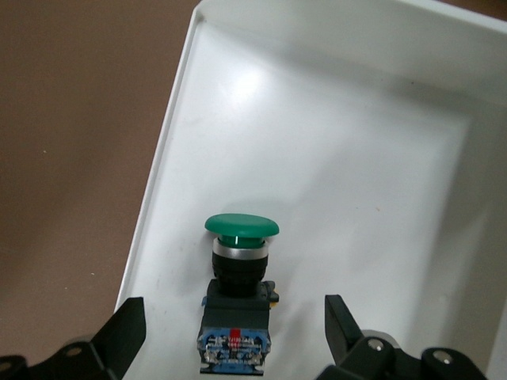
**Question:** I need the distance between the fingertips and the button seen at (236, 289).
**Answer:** about 0.6 inches

